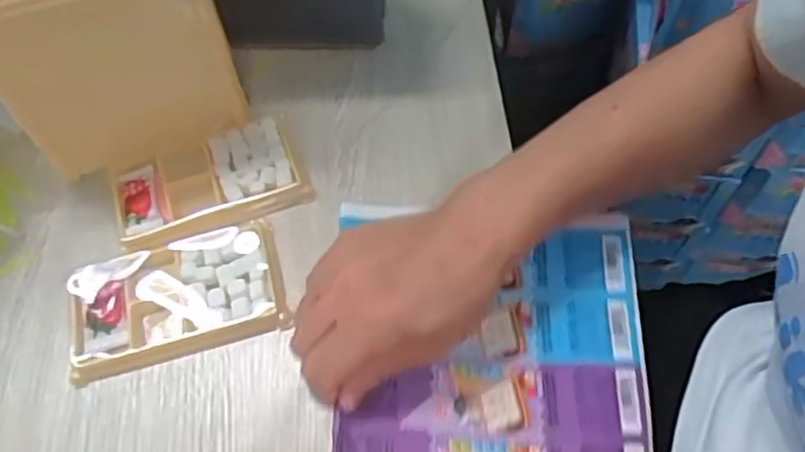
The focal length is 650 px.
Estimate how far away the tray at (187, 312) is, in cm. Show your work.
Edges: (72, 329), (280, 270)
Physical size: about 13.9 cm
Size in pixels = sqrt((280 - 72)^2 + (329 - 270)^2) = 216 px
Distance from the camera = focal length * physical size / size in pixels = 650 * 13.9 / 216 = 41.8 cm
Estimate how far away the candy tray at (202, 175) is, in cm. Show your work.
Edges: (117, 220), (304, 161)
Physical size: about 13.8 cm
Size in pixels = sqrt((304 - 117)^2 + (220 - 161)^2) = 196 px
Distance from the camera = focal length * physical size / size in pixels = 650 * 13.8 / 196 = 45.8 cm
